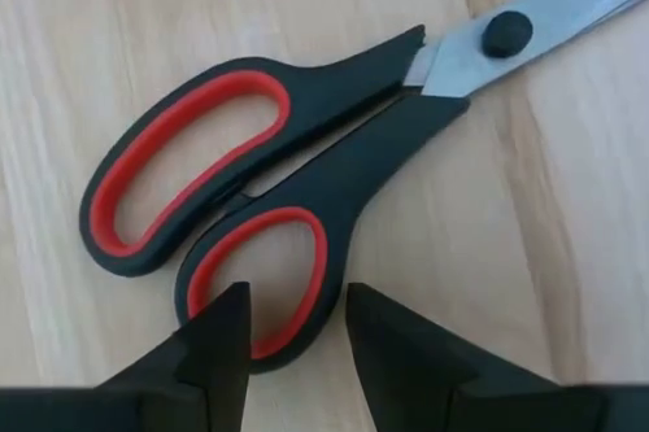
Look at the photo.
the scissors offset left or right of the gripper - right: 0.030 metres
EE vertical move in image to aim at the scissors - up
TCP advance needed to reach the scissors - 0.010 metres
